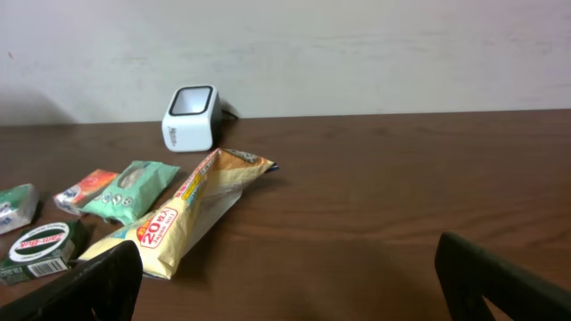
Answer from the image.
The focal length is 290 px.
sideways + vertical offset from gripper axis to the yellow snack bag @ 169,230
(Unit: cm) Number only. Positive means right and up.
-9.8, -8.8
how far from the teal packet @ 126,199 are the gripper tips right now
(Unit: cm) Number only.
33.0
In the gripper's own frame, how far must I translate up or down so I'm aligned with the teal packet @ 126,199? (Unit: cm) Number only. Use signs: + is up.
-12.4
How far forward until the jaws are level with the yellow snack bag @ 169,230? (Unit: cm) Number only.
12.8
